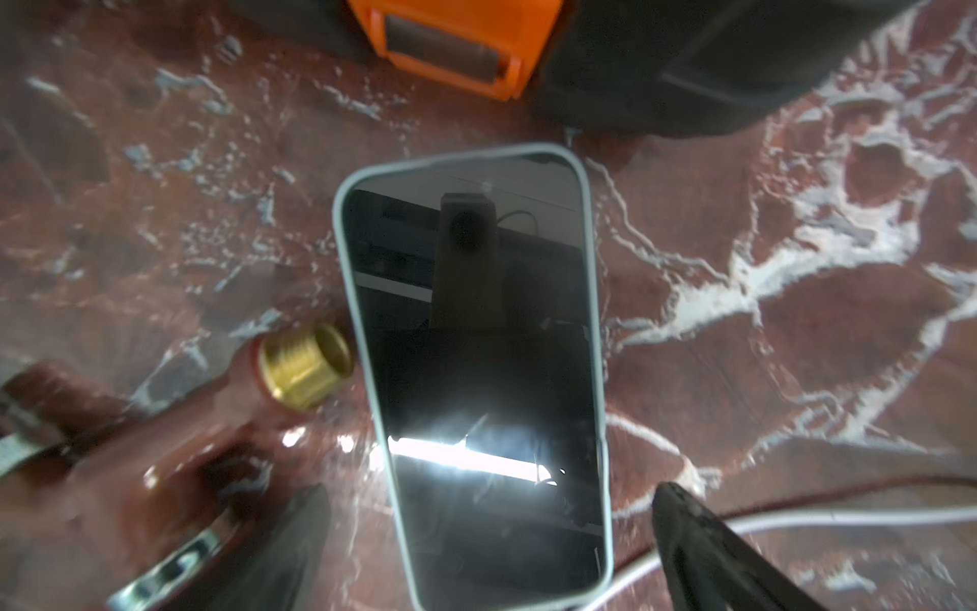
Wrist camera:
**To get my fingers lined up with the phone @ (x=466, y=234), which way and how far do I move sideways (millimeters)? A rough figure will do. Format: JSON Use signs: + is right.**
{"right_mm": -6}

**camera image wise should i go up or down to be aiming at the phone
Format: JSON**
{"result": "up"}

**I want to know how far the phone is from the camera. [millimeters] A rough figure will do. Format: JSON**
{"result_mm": 101}

